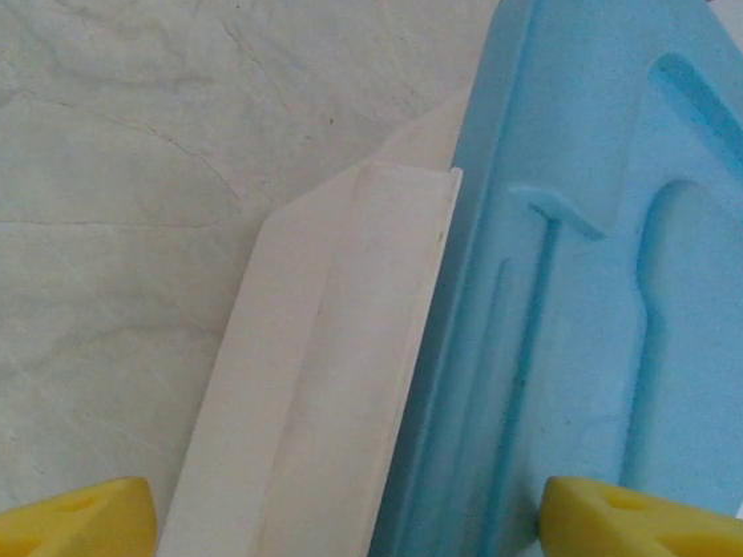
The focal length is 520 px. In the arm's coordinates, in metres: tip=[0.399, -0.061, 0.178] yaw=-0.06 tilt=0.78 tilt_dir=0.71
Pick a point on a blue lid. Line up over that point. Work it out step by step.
Blue lid: pixel (598, 339)
Going straight down, the gripper lands at: (346, 505)
Error right in the picture ≈ 0.046 m
Error up in the picture ≈ 0.029 m
Picture right, in the arm's axes = (cos(yaw), sin(yaw)) = (cos(-0.06), sin(-0.06)) = (0.998, -0.060)
Picture up, in the arm's axes = (-sin(yaw), cos(yaw)) = (0.060, 0.998)
Move = error right × picture right + error up × picture up = 0.046 × (0.998, -0.060) + 0.029 × (0.060, 0.998) = (0.048, 0.026) m
Target = tip + move = (0.399, -0.061) + (0.048, 0.026) = (0.447, -0.035) m
Distance to move = √(0.048² + 0.026²) = 0.055 m
Lined up before moving (within 0.02 m)? 0.055 ≥ 0.02, so no
